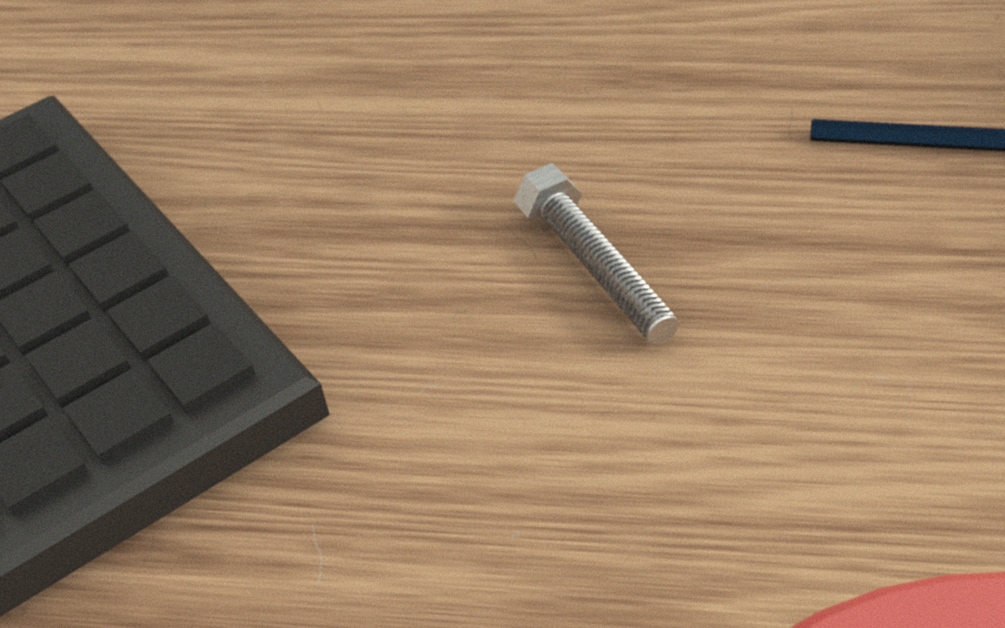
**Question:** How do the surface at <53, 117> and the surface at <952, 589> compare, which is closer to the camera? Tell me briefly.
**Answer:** I'd say the surface at <952, 589>.

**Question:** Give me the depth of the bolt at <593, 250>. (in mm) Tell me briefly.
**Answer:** Roughly 324 mm from the viewpoint.

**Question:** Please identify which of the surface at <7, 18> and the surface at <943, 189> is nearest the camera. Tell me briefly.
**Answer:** Should be the surface at <943, 189>.

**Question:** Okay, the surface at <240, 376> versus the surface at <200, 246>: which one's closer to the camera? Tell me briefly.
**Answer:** The surface at <240, 376> sits closer.

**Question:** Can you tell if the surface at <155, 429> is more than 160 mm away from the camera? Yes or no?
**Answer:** yes

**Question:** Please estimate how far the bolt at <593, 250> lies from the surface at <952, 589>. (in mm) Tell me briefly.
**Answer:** roughly 179 mm

